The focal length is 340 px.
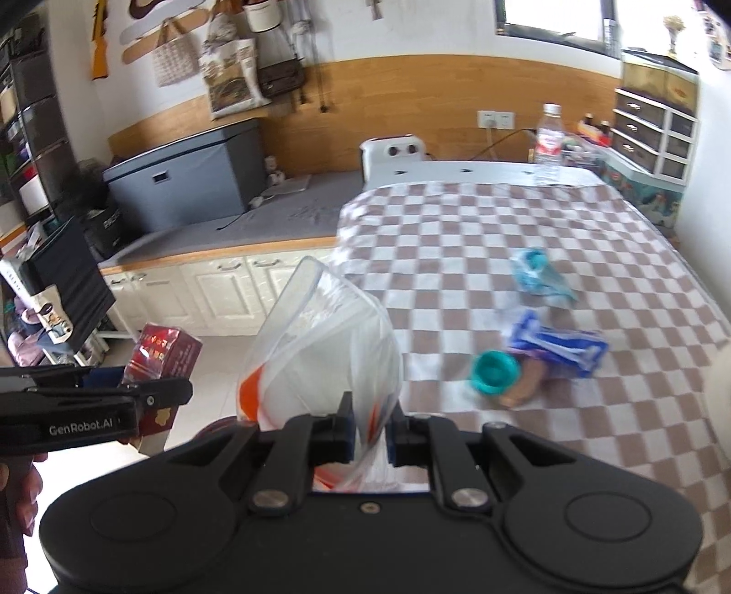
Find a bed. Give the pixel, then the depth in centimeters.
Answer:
(525, 238), 55.3 centimeters

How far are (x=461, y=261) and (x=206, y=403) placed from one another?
1.19 meters

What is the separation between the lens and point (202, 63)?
105.9 cm

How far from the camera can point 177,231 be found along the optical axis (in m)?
1.28

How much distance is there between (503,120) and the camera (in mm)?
1261

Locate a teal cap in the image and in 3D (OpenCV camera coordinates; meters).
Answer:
(494, 373), at (0.131, 0.061, 0.351)

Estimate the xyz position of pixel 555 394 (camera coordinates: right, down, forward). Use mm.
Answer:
(198, 84, 325)

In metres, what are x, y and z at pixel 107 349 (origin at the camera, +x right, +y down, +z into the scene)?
(-1.539, 0.185, 1.519)

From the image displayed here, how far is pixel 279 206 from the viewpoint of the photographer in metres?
1.28

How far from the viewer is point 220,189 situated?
47.58 inches

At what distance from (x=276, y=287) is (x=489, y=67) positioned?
4.307 ft

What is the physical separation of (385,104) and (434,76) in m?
0.25

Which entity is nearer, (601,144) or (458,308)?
(458,308)

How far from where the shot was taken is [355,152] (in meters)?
1.44

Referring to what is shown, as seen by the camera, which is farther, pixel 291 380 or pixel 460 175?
pixel 460 175

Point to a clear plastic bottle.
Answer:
(548,141)

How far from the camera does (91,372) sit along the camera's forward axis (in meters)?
0.18

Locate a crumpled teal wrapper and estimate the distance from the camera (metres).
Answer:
(539, 271), 0.398 metres

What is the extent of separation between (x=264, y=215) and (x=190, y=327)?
0.70 m

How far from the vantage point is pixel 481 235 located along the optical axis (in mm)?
569

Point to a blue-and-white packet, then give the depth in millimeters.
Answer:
[559,345], 313 millimeters

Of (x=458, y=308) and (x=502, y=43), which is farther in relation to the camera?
(x=502, y=43)
